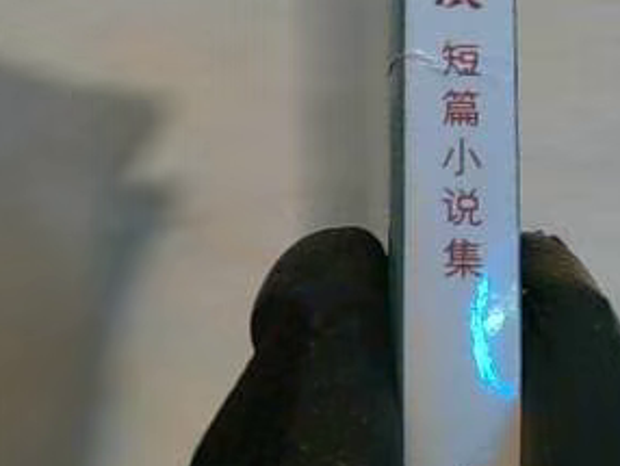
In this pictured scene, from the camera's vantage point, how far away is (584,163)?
45.4 cm

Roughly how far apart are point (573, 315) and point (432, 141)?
0.062 ft

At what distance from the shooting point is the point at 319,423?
65mm

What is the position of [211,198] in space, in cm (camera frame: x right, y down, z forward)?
(-4.8, -1.7, 44.1)

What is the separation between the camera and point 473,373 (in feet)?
0.231

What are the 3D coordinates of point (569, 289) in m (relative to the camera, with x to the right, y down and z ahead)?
(0.023, 0.005, 0.077)

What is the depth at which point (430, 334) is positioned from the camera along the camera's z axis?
0.232 feet

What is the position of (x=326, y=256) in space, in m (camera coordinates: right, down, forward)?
(0.002, 0.002, 0.086)

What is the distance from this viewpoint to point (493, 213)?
0.242 ft

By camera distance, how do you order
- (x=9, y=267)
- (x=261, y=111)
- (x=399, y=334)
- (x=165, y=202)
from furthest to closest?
(x=261, y=111) → (x=165, y=202) → (x=9, y=267) → (x=399, y=334)

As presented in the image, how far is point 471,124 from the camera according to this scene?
75mm

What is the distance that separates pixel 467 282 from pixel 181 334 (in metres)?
0.307

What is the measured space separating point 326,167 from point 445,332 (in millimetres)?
389

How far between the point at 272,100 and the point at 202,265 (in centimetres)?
13.8

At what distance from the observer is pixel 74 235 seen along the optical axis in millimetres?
297

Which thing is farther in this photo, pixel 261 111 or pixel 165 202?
pixel 261 111

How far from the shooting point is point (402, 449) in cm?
6.8

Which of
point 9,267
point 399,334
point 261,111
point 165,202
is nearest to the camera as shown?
point 399,334

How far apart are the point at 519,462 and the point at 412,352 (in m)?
0.012

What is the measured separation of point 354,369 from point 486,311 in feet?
0.039

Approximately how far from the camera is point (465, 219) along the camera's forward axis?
0.074 m

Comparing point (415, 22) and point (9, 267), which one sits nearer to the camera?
point (415, 22)

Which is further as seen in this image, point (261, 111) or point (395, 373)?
point (261, 111)
